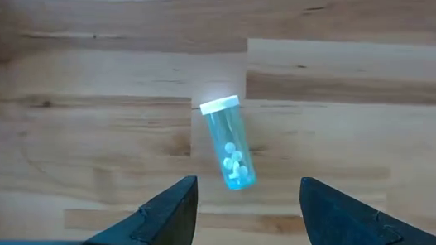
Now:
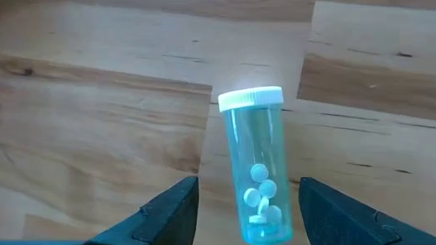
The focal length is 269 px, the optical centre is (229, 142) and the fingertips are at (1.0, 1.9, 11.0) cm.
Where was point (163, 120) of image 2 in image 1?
[160, 124]
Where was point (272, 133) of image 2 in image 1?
[236, 123]
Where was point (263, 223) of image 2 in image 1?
[237, 177]
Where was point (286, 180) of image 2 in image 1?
[248, 150]
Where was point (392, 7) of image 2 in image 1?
[292, 40]
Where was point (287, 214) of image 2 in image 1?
[252, 169]
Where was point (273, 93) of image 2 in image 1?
[233, 99]
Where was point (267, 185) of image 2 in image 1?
[236, 154]
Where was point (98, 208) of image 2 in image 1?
[123, 193]
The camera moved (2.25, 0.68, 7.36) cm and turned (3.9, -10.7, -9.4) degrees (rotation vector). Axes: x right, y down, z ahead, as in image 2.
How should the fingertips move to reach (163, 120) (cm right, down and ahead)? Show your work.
Match in image 1: (160, 124)
Lens distortion: small
With the camera's turn undone = (160, 124) rotated by (-3.9, 10.7, 9.4) degrees = (214, 136)
Disparity in x = 214 - 163 = 51 px
Pixels from centre = 214 - 229 = -15 px
Depth = (focal length × move right - pixels from centre × move ahead) / disparity = (269 × 2.25 - (-15) × 7.36) / 51 = (605.25 - (-110.4)) / 51 = 715.65 / 51 = 14.0 cm
Right of the camera = (x - centre x) × depth / focal length = (163 - 229) × 14.0 / 269 = -3.4 cm
Down from the camera = (y - centre y) × depth / focal length = (120 - 142) × 14.0 / 269 = -1.1 cm
Offset = (right, down, depth) - fingertips = (-3.4, -1.1, 14.0) - (1.0, 1.9, 11.0) = (-4.4, -3.0, 3.0) cm
Between the fingers? no
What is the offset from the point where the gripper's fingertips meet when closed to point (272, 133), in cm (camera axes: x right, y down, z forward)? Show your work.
Match in image 1: (236, 123)
Lens distortion: small
With the camera's turn undone = (236, 123) rotated by (-3.9, 10.7, 9.4) degrees = (288, 147)
Disparity in x = 288 - 272 = 16 px
Pixels from centre = 288 - 229 = 59 px
Depth = (focal length × move right - pixels from centre × move ahead) / disparity = (269 × 2.25 - 59 × 7.36) / 16 = (605.25 - 434.24) / 16 = 171.01 / 16 = 10.7 cm
Right of the camera = (x - centre x) × depth / focal length = (272 - 229) × 10.7 / 269 = 1.7 cm
Down from the camera = (y - centre y) × depth / focal length = (133 - 142) × 10.7 / 269 = -0.4 cm
Offset = (right, down, depth) - fingertips = (1.7, -0.4, 10.7) - (1.0, 1.9, 11.0) = (0.7, -2.3, -0.3) cm
Between the fingers? no
